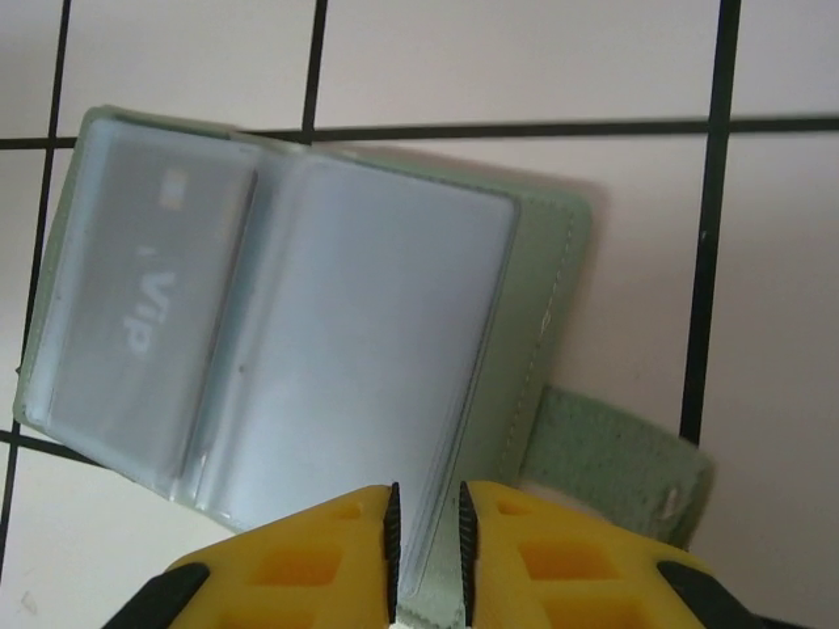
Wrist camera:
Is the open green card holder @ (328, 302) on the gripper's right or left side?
Left.
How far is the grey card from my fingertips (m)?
Approx. 0.10 m.
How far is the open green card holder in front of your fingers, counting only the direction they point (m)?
Approx. 0.05 m.
